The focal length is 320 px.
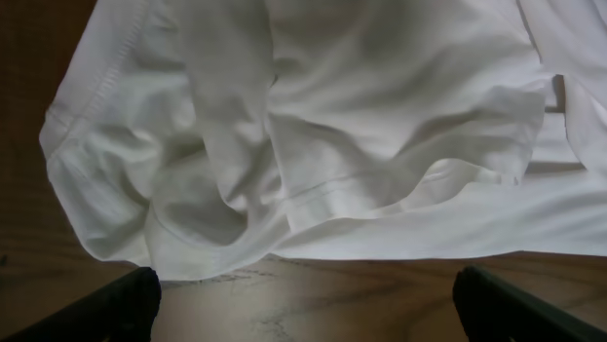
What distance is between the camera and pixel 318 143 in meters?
0.191

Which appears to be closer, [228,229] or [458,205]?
[228,229]

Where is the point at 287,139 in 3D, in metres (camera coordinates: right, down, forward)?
(-0.009, -0.018, 0.188)

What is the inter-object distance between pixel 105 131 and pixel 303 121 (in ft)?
0.355

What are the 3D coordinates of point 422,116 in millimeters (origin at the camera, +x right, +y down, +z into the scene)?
(75, -34, 198)

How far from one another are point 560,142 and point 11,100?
31.7 centimetres

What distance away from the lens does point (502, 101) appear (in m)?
0.201

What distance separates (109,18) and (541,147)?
0.866 ft

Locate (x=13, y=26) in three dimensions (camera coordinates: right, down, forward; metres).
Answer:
(-0.140, -0.069, 0.154)

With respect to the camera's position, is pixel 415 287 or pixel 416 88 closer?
pixel 416 88

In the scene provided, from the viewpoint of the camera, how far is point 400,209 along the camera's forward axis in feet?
0.665

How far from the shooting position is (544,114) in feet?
0.659

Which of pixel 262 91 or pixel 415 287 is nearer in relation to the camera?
pixel 262 91

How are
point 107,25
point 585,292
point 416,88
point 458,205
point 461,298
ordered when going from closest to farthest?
point 461,298 < point 107,25 < point 416,88 < point 458,205 < point 585,292

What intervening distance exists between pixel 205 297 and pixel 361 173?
0.128 m

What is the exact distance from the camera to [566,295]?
0.842ft

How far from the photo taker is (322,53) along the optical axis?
179mm

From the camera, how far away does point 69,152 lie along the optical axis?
0.560 ft

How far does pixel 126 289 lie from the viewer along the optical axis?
7.9cm

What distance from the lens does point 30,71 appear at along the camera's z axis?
0.522 ft

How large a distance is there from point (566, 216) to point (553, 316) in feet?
0.683

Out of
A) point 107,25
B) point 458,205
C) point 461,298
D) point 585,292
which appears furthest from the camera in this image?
point 585,292

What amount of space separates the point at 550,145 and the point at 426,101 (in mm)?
88
